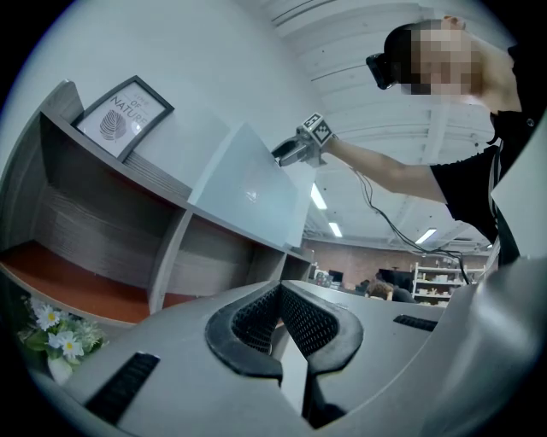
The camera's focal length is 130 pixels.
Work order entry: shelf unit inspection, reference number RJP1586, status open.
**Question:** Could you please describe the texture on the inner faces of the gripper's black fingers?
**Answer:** The inner faces have a grid-like texture of small raised bumps or holes.

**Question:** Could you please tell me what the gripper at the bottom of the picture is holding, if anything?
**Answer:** The gripper does not appear to be holding anything.

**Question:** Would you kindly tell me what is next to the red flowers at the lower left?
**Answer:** The flowers are white, not red.

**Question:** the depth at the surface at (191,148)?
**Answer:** The camera is 280 millimetres from the surface at (191,148).

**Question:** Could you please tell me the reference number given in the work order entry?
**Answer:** The reference number is RJP1586.

